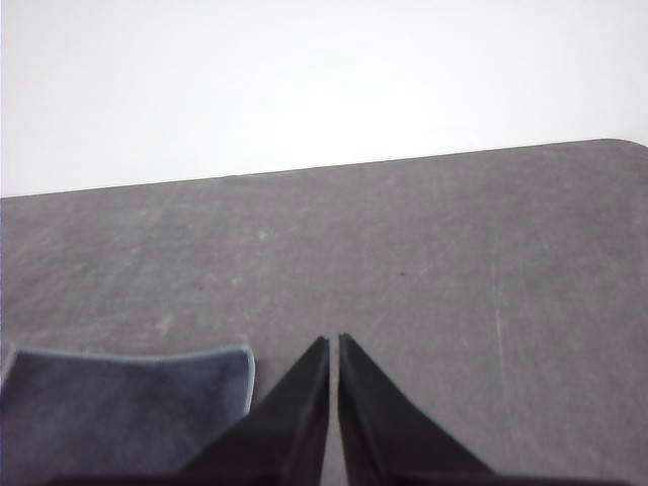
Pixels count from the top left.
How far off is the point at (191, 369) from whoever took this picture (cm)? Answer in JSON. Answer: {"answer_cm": 41.4}
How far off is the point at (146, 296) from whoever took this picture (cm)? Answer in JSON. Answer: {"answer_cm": 51.6}
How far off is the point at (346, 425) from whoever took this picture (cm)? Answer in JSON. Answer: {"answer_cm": 10.2}
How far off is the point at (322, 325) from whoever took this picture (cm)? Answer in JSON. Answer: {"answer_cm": 44.7}
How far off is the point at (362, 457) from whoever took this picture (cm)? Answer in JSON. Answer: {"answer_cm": 8.2}
